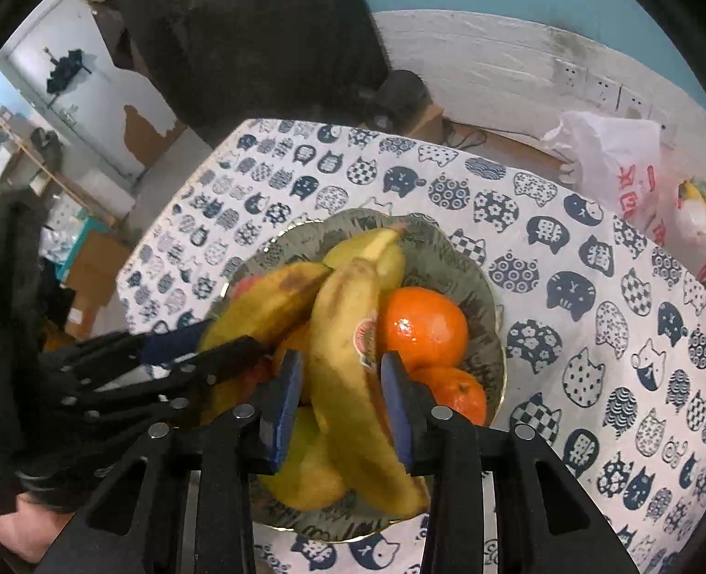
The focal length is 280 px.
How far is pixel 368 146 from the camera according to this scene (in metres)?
0.30

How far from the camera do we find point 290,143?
0.37 metres

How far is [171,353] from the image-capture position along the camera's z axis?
0.14 m

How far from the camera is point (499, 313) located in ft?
0.62

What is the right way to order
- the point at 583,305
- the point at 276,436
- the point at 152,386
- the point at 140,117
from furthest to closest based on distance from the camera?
the point at 140,117
the point at 583,305
the point at 152,386
the point at 276,436

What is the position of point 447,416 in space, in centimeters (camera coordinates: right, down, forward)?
(2.8, 3.8, 7.4)

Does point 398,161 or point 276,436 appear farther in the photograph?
point 398,161

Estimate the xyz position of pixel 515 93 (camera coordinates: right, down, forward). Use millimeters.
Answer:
(426, -493, 519)

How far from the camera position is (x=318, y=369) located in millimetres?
130

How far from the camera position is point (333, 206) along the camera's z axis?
307 millimetres

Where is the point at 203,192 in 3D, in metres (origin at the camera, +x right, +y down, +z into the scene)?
(-0.249, -0.160, 0.412)

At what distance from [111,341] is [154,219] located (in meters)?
1.63

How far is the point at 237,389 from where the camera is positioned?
5.76 inches

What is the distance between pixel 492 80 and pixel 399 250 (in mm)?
698

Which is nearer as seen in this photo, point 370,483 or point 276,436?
point 276,436

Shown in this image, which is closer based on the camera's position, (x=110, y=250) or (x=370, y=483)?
(x=370, y=483)

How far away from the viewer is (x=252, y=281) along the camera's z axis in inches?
8.33

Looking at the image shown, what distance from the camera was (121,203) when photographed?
1.40 metres

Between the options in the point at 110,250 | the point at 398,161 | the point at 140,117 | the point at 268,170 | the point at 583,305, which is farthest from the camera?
the point at 140,117

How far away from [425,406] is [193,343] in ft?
0.47

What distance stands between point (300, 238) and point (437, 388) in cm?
18.7

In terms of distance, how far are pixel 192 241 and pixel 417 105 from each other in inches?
27.65

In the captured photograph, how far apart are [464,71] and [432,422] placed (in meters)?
0.84
